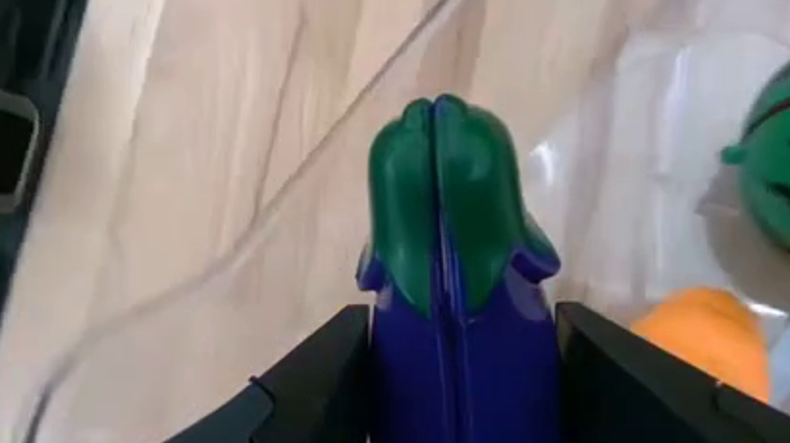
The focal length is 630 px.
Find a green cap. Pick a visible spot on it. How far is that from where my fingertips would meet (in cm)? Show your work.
Where the fingertips would meet: pixel (462, 328), depth ≈ 10.9 cm
Green cap: pixel (409, 216), depth ≈ 8.3 cm
Forward = object depth - fingertip depth = 8.3 - 10.9 = -2.6 cm
Right of the fingertips ≈ -1.0 cm
Down from the fingertips ≈ -1.9 cm
Distance = √(forward² + right² + down²) = √((-2.6)² + (-1.0)² + (-1.9)²) = 3.4 cm
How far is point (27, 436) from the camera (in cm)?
24.3
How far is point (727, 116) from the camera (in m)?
0.182
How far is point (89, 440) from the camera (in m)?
0.233
